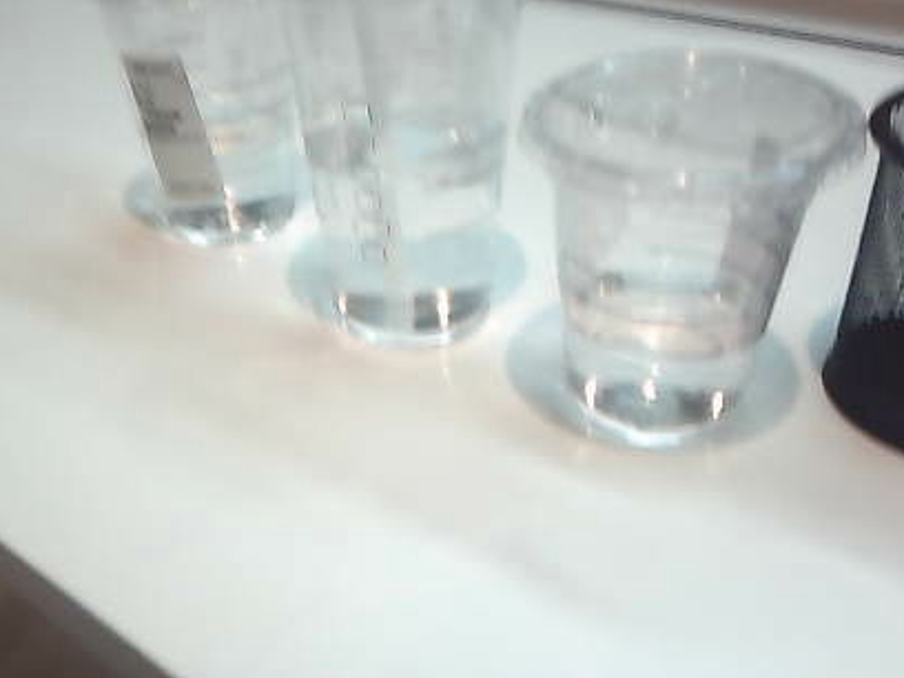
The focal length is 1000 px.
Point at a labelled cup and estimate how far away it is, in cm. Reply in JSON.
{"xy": [685, 158], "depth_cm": 27.1}
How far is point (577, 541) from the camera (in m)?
0.303
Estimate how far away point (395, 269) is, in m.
0.371
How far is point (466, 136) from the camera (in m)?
0.339
